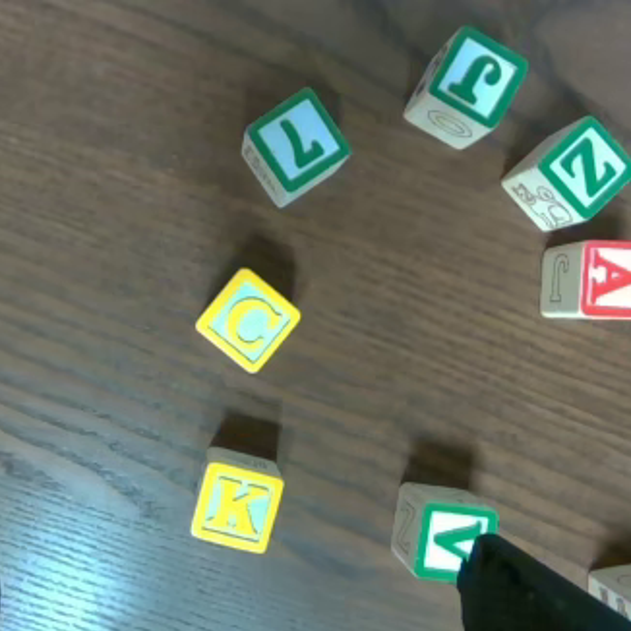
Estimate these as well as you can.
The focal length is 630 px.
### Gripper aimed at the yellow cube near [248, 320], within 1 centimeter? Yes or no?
no

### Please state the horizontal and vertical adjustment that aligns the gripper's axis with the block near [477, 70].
To line the gripper up with the block near [477, 70] in its own frame, it should move 9.6 centimeters to the right and 6.3 centimeters up.

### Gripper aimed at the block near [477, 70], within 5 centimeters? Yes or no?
no

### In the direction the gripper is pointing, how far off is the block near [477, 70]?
19.0 centimeters or so.

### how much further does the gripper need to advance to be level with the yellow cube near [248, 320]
Approximately 14.8 centimeters.

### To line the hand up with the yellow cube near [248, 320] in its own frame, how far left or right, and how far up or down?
Move the gripper 0.9 centimeters to the right and 2.3 centimeters down.

